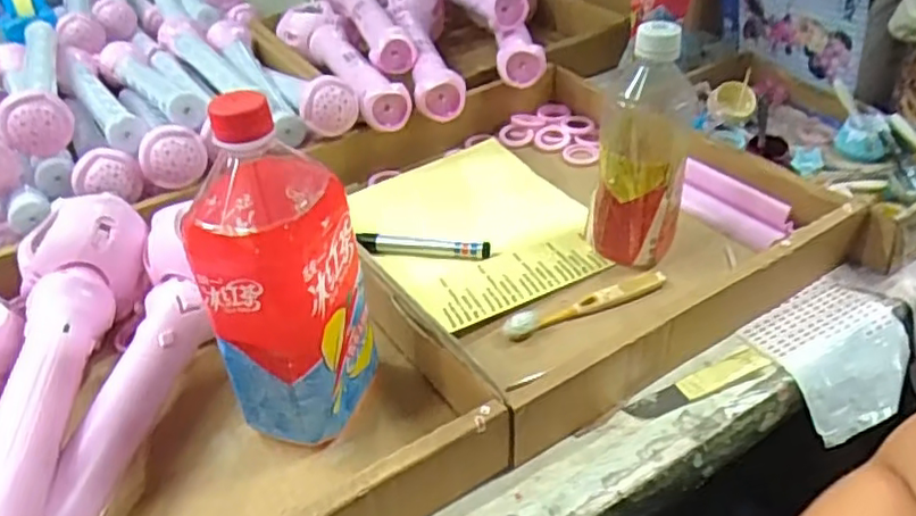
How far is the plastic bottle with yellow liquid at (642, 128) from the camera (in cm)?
55.3
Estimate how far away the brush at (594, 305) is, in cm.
54.4
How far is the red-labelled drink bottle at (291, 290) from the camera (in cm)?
43.3
